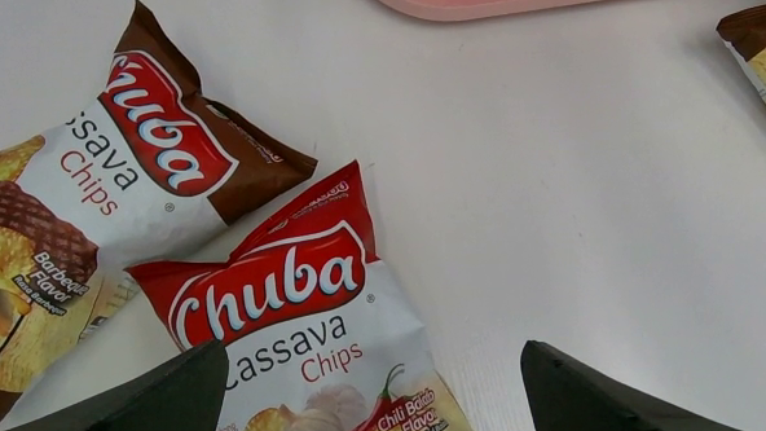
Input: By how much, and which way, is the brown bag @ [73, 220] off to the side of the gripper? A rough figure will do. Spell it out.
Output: One hundred eighty-three millimetres left.
